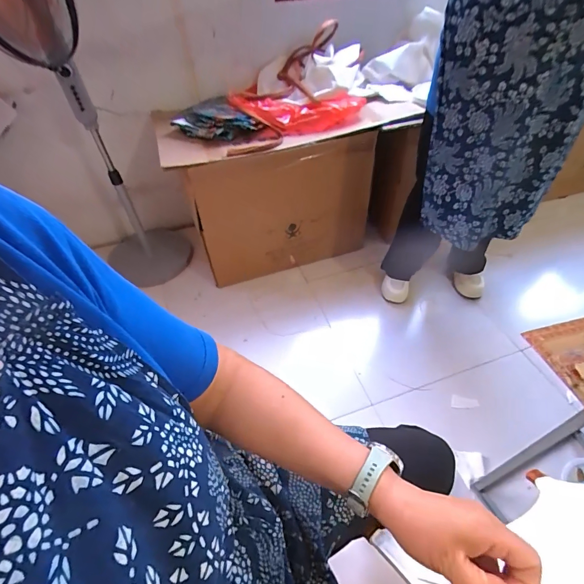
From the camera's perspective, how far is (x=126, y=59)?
133.2cm

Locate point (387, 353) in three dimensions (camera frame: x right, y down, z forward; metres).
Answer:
(0.356, 0.230, 1.301)

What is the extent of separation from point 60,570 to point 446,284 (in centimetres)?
154.6

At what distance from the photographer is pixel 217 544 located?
245mm

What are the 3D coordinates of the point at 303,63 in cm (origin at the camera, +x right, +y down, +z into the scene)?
(5.0, -101.1, 153.6)

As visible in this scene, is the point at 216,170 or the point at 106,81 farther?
the point at 106,81

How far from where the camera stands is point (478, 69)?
89.9cm

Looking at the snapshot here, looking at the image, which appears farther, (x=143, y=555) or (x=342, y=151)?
(x=342, y=151)

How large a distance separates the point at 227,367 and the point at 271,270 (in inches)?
46.28

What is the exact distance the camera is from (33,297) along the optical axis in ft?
0.645

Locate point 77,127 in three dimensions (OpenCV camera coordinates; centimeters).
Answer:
(-80.9, -61.9, 130.9)

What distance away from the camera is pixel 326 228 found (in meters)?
1.492

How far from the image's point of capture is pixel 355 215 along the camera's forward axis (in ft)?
4.928

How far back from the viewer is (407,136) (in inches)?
52.82

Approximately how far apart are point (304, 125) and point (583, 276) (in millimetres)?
1771

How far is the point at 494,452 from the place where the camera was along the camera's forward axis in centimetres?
103.1

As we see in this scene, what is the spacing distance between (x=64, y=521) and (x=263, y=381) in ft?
0.704

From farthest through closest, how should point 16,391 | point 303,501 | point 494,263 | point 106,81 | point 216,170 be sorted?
point 494,263
point 106,81
point 216,170
point 303,501
point 16,391

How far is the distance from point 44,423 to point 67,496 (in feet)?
0.133

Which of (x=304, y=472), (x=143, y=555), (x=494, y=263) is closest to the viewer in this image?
(x=143, y=555)

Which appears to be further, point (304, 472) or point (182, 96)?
point (182, 96)

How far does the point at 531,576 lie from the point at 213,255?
4.387 ft

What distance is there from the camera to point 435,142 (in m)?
1.029
